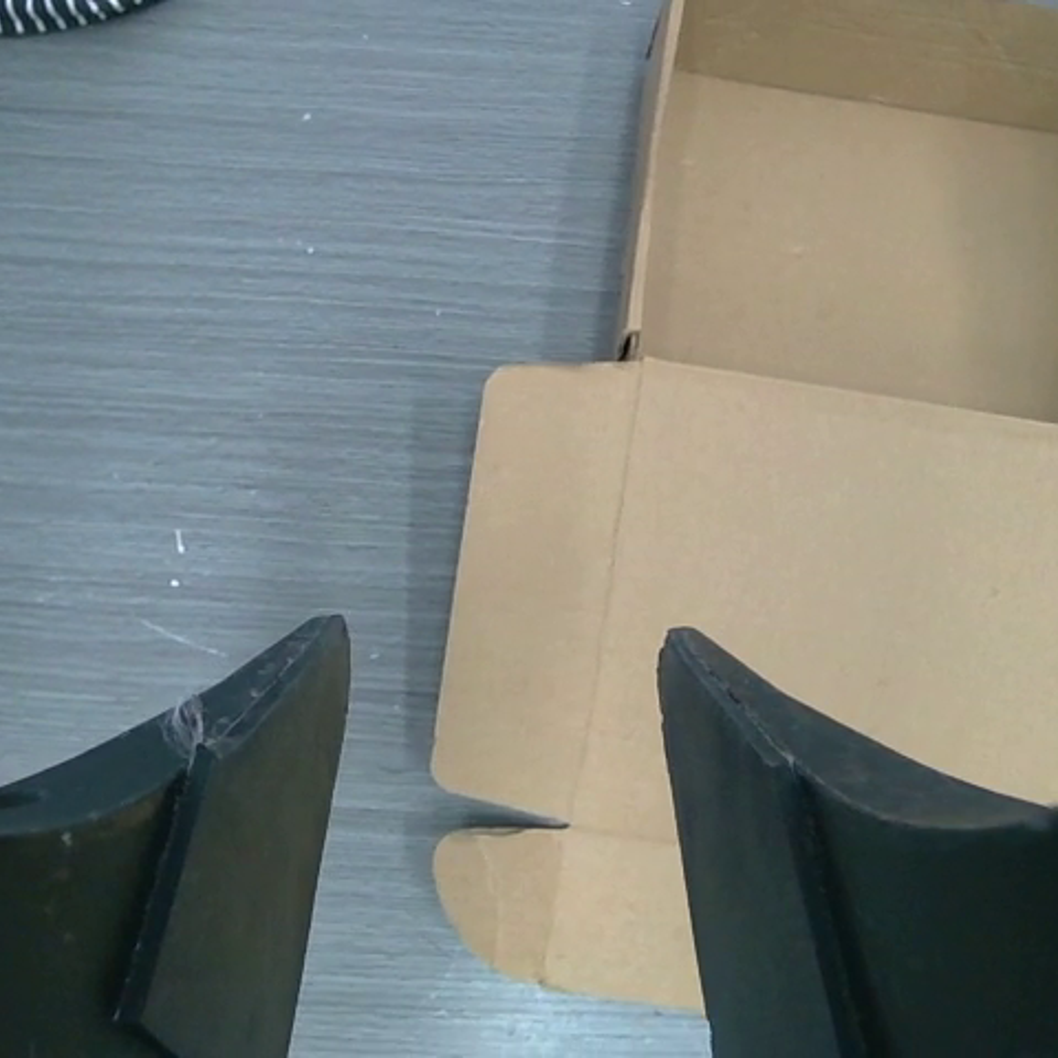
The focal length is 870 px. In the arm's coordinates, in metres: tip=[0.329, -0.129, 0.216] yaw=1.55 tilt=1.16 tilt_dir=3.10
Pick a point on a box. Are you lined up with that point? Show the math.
Box: pixel (984, 583)
Spot straight below the gripper: (466, 713)
Error right in the image: about 0.208 m
Error up in the image: about 0.054 m
Image right, in the arm's axes = (cos(yaw), sin(yaw)) = (cos(1.55), sin(1.55)) = (0.021, 1.000)
Image up, in the arm's axes = (-sin(yaw), cos(yaw)) = (-1.000, 0.021)
Move = error right * image right + error up * image up = 0.208 * (0.021, 1.000) + 0.054 * (-1.000, 0.021) = (-0.050, 0.209) m
New position = tip + move = (0.329, -0.129) + (-0.050, 0.209) = (0.279, 0.080) m
Distance to move = sqrt((-0.050)^2 + 0.209^2) = 0.215 m
Lined up (within 0.02 m)? 0.215 >= 0.02, so no
